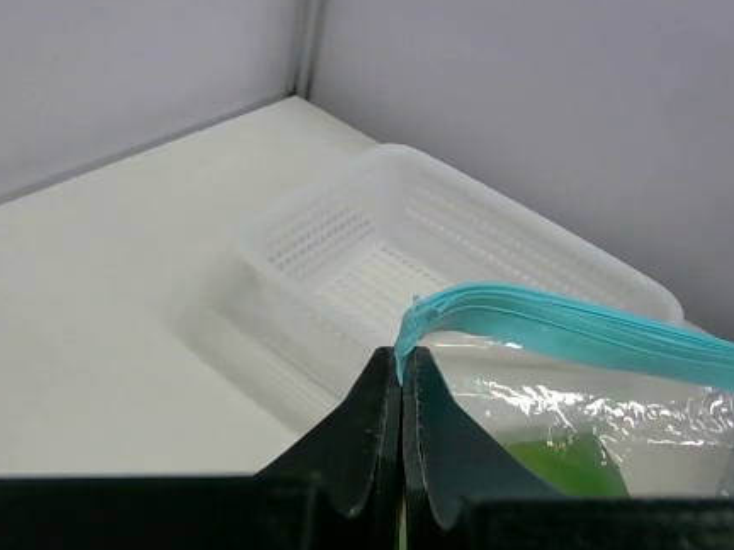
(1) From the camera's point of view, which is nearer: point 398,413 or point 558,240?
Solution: point 398,413
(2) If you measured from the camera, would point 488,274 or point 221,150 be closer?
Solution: point 488,274
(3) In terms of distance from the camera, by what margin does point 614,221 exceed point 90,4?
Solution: 137 mm
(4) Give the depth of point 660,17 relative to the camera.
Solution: 668 mm
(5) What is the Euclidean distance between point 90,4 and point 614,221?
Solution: 620 mm
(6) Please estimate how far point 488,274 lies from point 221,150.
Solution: 365 mm
